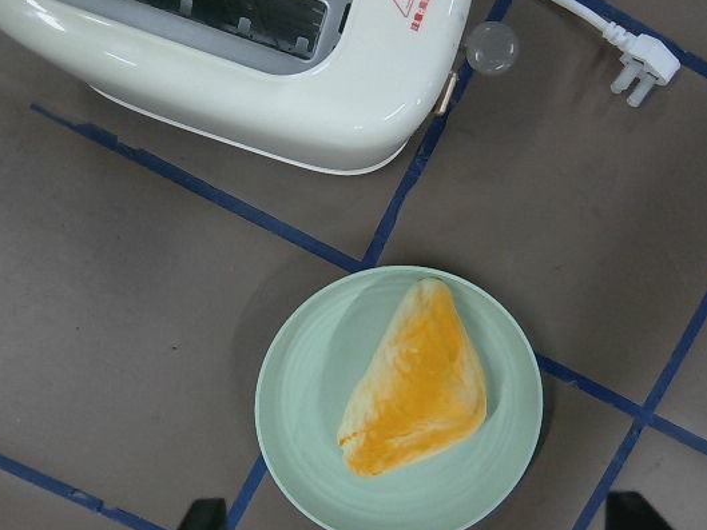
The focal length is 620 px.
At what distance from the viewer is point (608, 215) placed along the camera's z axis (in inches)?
17.29

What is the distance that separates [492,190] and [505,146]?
0.032 meters

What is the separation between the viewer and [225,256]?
0.433 meters

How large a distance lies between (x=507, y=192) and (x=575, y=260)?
7.1cm

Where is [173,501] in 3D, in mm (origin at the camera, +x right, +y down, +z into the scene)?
(-131, 172, 447)

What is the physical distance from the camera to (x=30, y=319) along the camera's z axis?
43.2 cm

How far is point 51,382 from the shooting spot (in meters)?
0.437

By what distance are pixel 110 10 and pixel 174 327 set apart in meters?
0.229

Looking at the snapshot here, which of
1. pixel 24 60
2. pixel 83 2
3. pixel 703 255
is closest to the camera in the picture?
pixel 83 2

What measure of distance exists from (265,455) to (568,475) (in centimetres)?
22.6

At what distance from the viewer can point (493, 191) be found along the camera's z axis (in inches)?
17.13

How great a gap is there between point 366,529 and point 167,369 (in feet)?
0.602

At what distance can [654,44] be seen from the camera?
1.328 ft

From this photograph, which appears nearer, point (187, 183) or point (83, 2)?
point (83, 2)

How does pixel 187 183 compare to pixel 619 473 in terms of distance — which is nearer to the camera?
pixel 187 183

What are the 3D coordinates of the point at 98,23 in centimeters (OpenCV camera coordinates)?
(-10.7, -10.1, 26.4)

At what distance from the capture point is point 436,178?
0.433 meters

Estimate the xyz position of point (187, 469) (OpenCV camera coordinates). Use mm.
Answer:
(-119, 148, 446)

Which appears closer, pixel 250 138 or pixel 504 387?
pixel 250 138

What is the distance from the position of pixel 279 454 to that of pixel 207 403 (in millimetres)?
63

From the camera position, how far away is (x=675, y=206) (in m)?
0.440

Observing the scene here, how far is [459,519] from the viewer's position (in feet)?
1.445

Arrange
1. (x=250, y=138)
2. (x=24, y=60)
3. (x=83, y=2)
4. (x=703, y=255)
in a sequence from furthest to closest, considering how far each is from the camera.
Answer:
(x=703, y=255) → (x=24, y=60) → (x=250, y=138) → (x=83, y=2)
